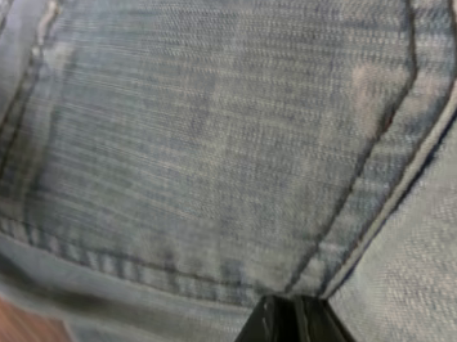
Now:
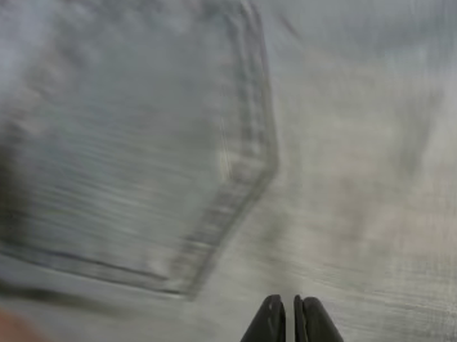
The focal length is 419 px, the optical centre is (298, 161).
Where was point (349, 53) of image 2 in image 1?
out of view
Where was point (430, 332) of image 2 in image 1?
out of view
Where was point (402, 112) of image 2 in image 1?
out of view
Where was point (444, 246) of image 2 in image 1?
out of view
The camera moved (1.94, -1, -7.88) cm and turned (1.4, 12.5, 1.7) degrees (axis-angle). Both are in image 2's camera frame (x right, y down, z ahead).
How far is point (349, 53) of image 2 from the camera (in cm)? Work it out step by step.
In image 1: out of view, so can't triangulate
Depth by eye ≈ 17.6 cm
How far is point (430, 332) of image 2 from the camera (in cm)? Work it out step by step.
In image 1: out of view, so can't triangulate
Depth by eye ≈ 14.8 cm
